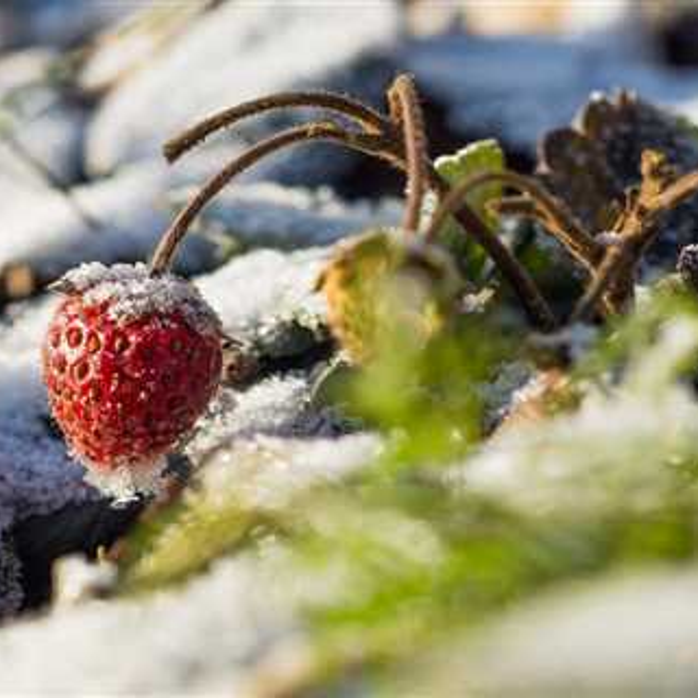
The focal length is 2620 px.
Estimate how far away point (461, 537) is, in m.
0.220
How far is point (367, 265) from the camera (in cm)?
25.3
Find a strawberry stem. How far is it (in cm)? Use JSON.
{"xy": [232, 173], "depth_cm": 28.3}
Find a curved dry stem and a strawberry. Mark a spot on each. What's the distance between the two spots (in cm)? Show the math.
Curved dry stem: pixel (271, 105), depth ≈ 28.3 cm
Strawberry: pixel (129, 369), depth ≈ 29.6 cm
Offset in the image plane ≈ 3.3 cm
Depth offset = 29.6 - 28.3 = 1.3 cm
Distance = √(offset in the image plane² + depth offset²) = √(3.3² + 1.3²) = 3.5 cm
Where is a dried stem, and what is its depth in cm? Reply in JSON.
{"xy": [358, 140], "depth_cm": 28.1}
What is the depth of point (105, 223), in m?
0.436
